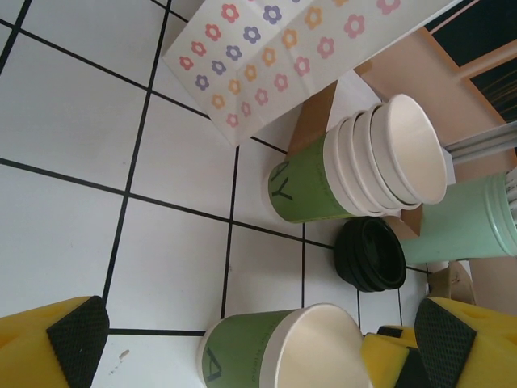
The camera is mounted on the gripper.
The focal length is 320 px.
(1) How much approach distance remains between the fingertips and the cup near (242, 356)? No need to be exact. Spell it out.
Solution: Seven centimetres.
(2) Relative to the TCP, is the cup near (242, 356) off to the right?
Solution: No.
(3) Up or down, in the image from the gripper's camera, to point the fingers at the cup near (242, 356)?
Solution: Down.
